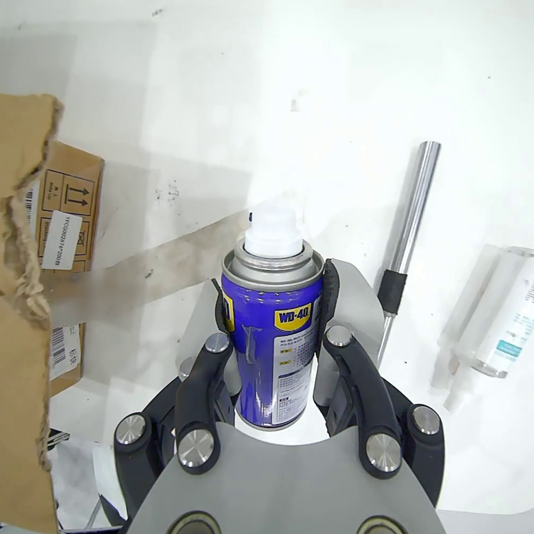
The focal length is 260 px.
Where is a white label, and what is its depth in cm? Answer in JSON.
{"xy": [65, 226], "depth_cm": 21.7}
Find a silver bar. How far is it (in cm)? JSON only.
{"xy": [429, 150], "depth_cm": 19.3}
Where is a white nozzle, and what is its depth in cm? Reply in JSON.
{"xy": [272, 236], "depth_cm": 8.4}
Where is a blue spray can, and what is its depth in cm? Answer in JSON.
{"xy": [272, 283], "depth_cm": 8.4}
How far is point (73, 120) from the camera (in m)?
0.24
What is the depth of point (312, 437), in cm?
24.8
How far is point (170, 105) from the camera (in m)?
0.23
